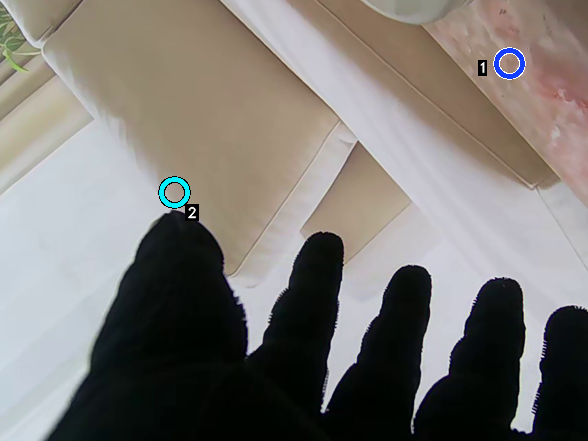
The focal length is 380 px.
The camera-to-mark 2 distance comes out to four hundred seventy-one millimetres.
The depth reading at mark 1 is two hundred eighty-four millimetres.
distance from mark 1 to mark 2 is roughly three hundred seventy-six millimetres
